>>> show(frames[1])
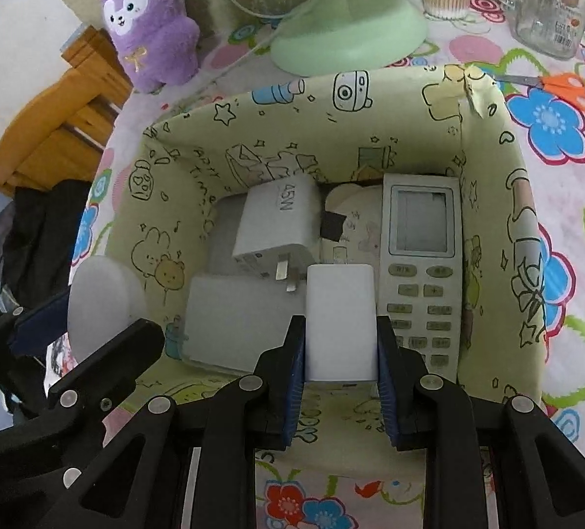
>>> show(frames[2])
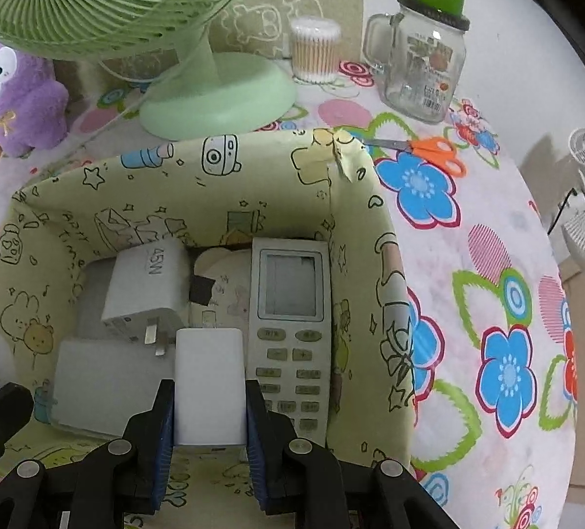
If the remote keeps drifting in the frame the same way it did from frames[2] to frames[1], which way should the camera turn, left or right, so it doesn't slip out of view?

Right.

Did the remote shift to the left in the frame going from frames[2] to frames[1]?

No.

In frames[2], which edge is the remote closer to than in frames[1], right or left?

Left.

